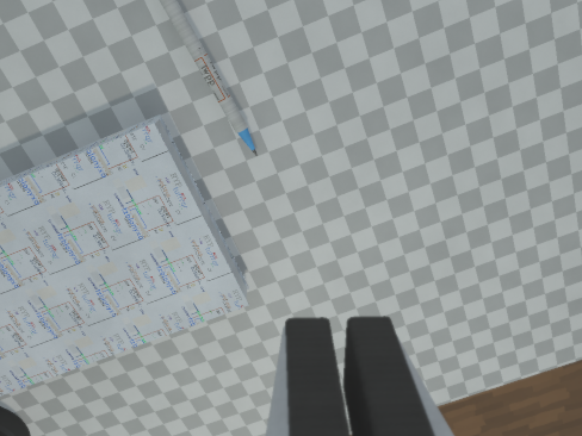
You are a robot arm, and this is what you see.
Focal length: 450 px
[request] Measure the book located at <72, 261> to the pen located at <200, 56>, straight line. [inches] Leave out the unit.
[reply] 7.5
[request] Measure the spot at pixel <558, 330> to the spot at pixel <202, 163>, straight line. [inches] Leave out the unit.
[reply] 15.2
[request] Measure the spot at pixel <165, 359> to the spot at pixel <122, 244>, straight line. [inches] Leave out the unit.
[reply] 5.6
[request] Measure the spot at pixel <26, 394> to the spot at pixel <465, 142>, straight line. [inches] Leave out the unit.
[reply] 18.6
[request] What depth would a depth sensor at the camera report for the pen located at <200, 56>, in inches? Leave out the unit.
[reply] 12.2
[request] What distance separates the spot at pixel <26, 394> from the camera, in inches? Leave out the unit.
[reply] 17.3
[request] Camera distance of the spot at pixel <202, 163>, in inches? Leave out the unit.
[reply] 14.0
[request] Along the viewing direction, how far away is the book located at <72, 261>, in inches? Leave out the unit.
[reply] 13.9
